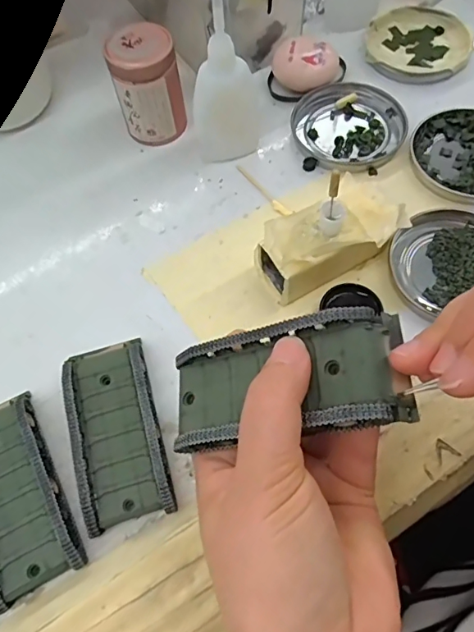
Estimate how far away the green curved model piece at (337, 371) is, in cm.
19.4
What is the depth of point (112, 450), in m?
0.247
